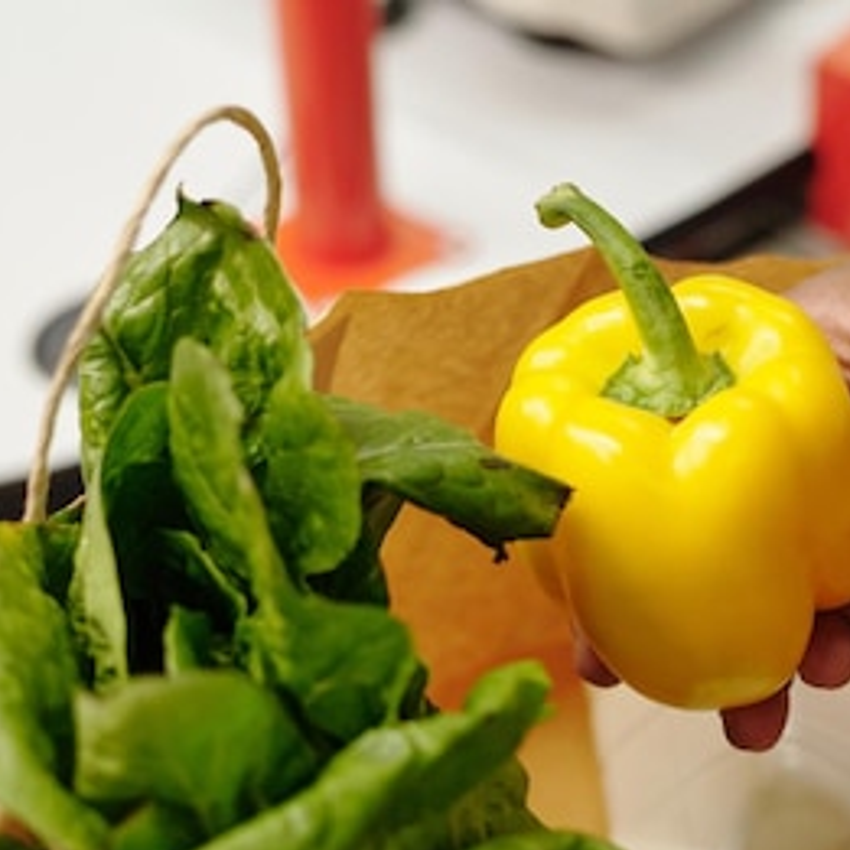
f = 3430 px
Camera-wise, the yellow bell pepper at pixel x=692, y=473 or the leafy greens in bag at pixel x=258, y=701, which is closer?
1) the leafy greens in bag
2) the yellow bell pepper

1

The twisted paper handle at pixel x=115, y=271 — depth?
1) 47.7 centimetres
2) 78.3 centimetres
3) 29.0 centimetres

2

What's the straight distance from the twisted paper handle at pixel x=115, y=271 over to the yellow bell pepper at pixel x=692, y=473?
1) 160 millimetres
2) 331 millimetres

1

